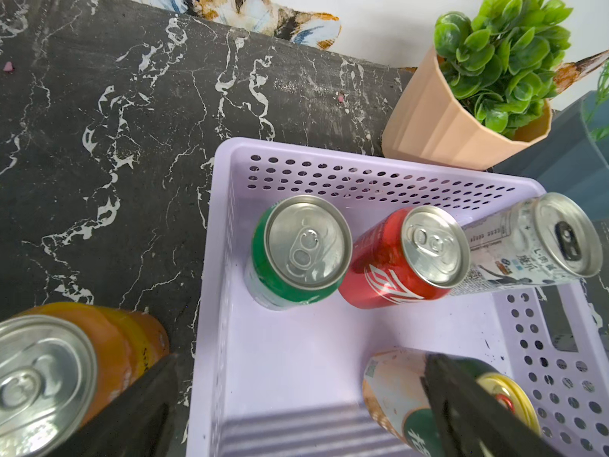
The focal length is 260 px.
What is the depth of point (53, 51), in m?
0.269
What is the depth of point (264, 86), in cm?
32.7
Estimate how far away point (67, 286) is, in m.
0.208
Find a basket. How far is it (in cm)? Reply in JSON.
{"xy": [277, 378], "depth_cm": 22.4}
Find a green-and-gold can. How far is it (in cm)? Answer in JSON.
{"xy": [396, 402], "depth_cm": 18.8}
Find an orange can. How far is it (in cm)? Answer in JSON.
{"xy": [128, 337], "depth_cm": 13.6}
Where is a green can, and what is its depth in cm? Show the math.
Location: (300, 256)
Opposite edges: (251, 243), (348, 265)
Apparent size = √((348 − 251)² + (265 − 243)²) = 99 px
True size ≈ 5.9 cm
Depth = focal length × true size / apparent size = 260 × 5.9 / 99 = 15.5 cm
